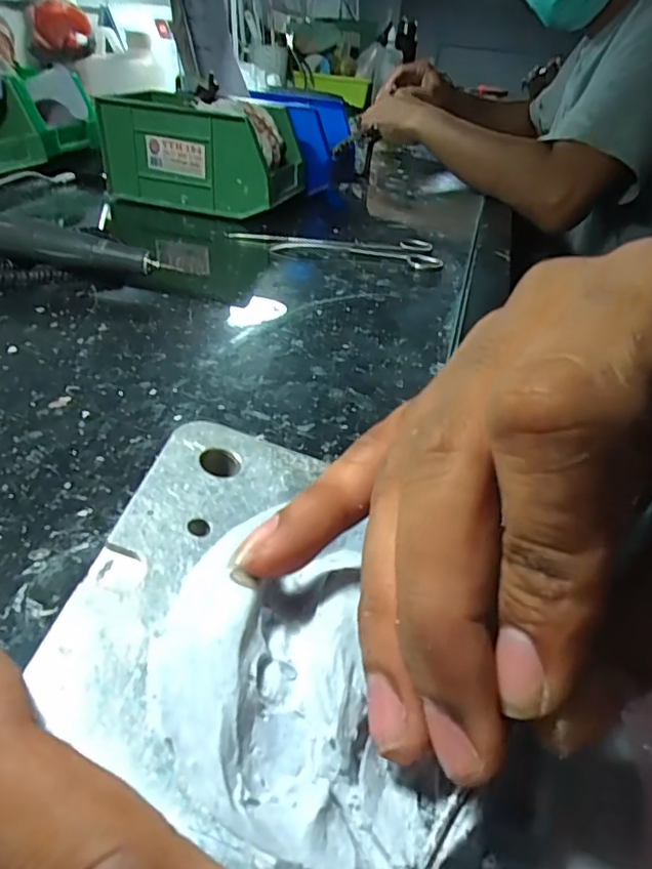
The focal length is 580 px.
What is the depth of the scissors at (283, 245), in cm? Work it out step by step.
Edge pixels: (228, 237), (433, 245)
True size parallel to the image plane ≈ 17.0 cm
Apparent size = sqrt((433 - 228)^2 + (245 - 237)^2) = 205 px
Distance = focal length * true size / apparent size = 580 * 17.0 / 205 = 48.1 cm
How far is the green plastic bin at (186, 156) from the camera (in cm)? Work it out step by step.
Edge pixels: (101, 144), (303, 168)
True size parallel to the image plane ≈ 19.5 cm
Apparent size = sqrt((303 - 101)^2 + (168 - 144)^2) = 203 px
Distance = focal length * true size / apparent size = 580 * 19.5 / 203 = 55.7 cm
